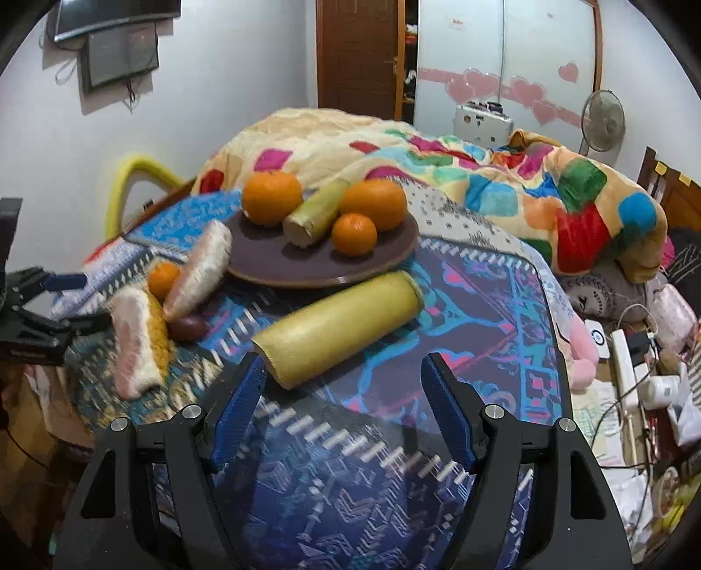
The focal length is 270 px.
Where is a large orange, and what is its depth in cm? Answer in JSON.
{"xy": [380, 201], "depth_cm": 22.5}
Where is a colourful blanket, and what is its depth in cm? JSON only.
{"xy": [565, 220], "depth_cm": 40.2}
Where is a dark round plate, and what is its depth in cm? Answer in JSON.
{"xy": [263, 258], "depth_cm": 23.1}
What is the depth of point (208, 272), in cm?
17.2
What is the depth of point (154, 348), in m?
0.14
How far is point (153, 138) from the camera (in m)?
0.95
